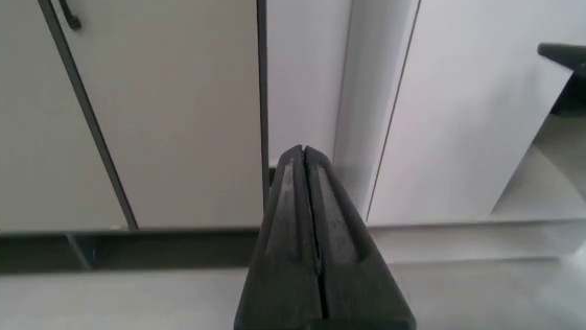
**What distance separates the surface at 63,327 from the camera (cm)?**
48.2

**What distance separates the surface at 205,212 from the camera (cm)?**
47.6

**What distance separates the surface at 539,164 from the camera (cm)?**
63.8

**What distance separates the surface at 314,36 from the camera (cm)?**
55.2

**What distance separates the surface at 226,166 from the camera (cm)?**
42.9

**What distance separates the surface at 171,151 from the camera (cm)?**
40.7

